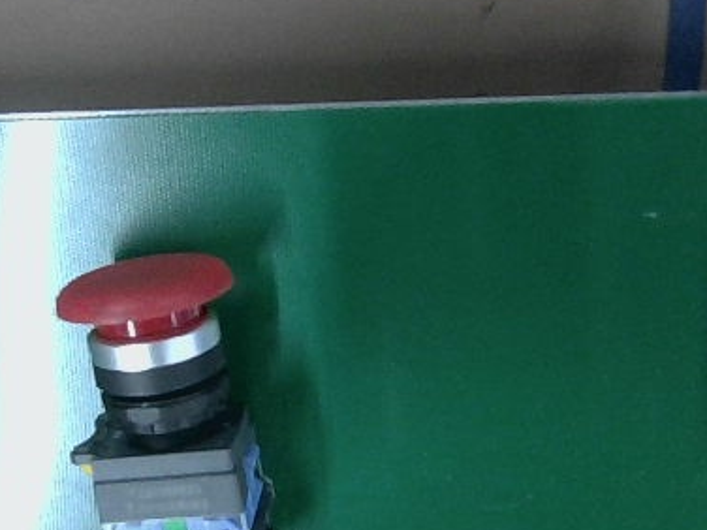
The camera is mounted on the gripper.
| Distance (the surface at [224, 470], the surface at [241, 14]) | 0.15 metres |
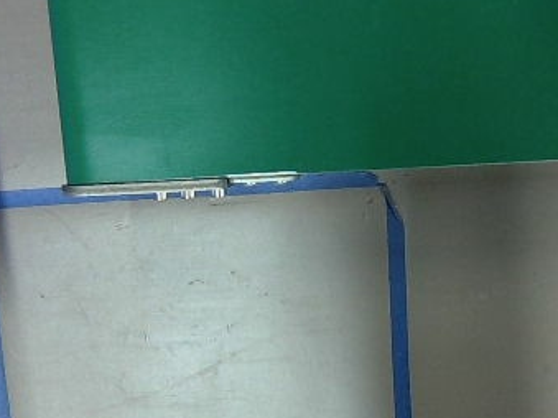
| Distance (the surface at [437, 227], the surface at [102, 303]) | 0.20 metres |
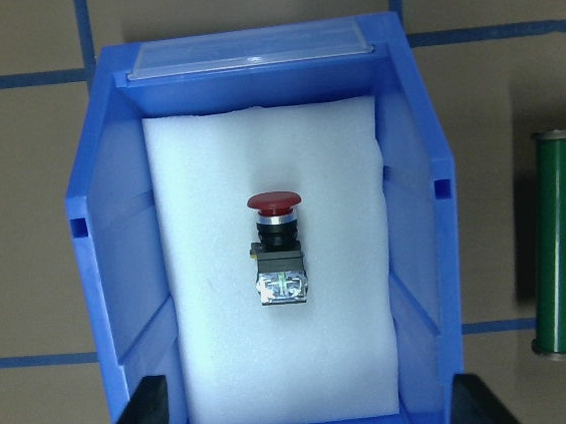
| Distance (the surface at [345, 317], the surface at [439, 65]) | 0.21 metres |
